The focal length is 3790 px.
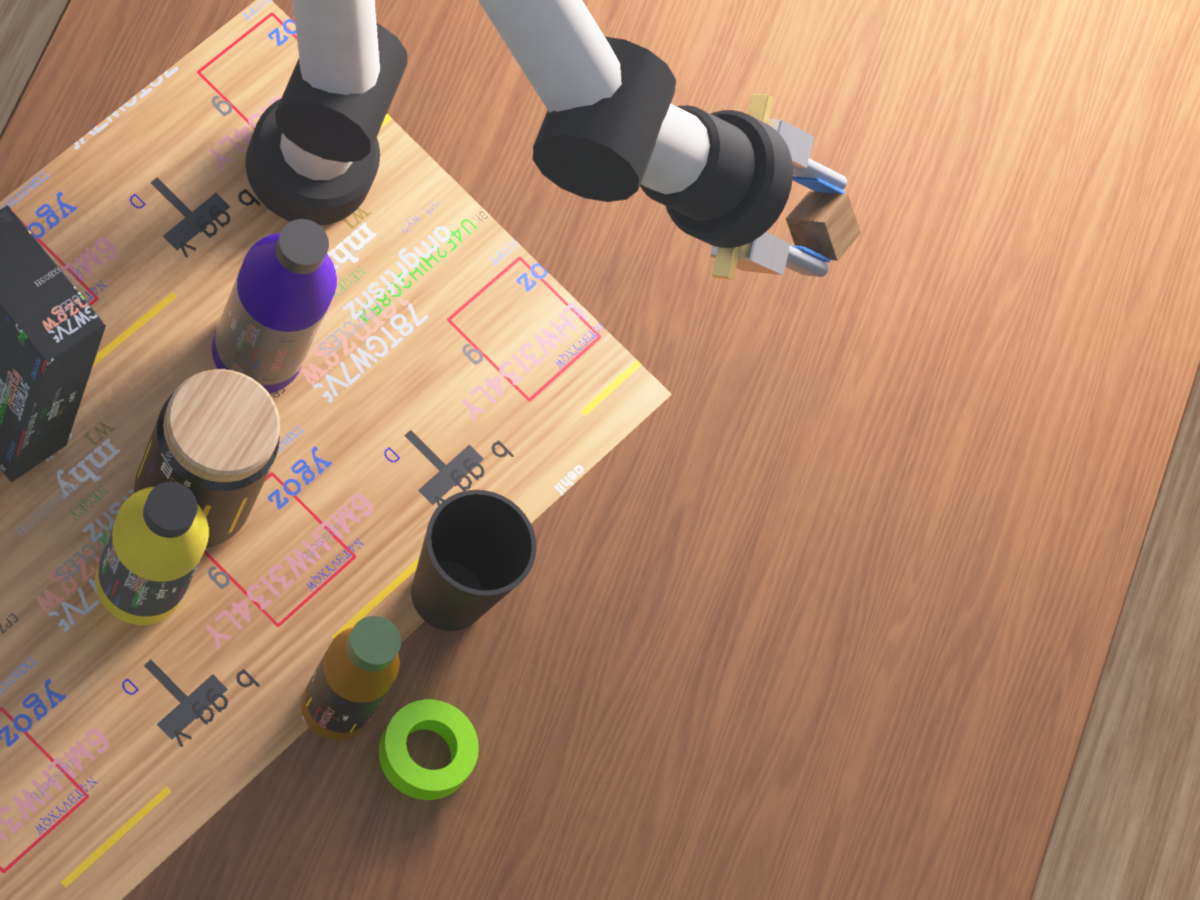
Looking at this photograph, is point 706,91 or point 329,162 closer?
point 329,162

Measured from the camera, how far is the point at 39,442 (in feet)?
7.484

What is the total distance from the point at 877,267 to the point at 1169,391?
215mm

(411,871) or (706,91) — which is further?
(706,91)

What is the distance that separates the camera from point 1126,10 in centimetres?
265.8

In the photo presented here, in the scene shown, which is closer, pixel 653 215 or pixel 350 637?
pixel 350 637

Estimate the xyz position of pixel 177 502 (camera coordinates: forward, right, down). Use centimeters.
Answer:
(219.9, -24.5, 3.0)

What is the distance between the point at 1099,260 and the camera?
2.574 meters

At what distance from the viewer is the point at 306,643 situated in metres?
2.323

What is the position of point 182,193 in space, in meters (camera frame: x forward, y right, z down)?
(2.418, -0.266, -0.163)

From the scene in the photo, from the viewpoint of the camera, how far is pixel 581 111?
6.842 ft

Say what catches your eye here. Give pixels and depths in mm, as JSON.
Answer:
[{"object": "cup", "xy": [471, 558], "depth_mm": 2354}]

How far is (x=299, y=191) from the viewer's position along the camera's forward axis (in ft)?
7.874

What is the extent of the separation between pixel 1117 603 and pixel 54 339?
740 millimetres

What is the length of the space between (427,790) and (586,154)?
42.8cm

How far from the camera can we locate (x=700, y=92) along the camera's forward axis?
100.18 inches

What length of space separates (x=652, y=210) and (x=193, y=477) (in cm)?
42.1

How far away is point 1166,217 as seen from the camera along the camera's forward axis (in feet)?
8.533
